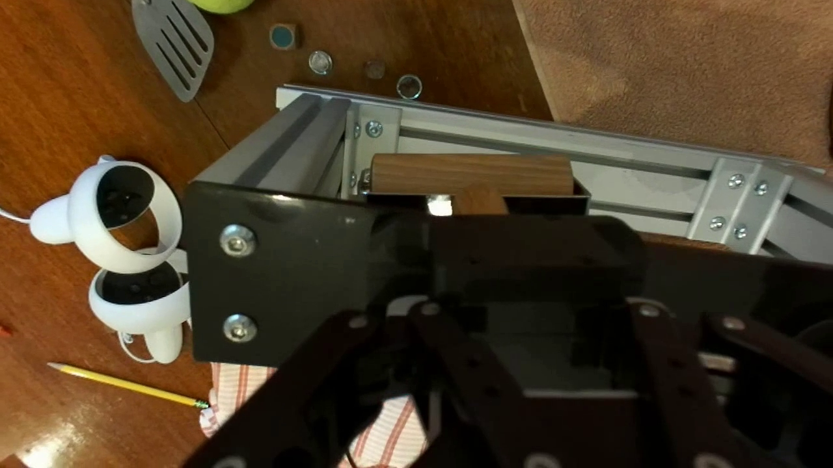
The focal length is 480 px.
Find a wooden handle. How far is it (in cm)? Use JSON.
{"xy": [429, 179], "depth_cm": 21.2}
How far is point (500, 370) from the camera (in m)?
0.094
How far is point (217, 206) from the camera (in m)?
0.174
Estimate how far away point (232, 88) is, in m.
0.411
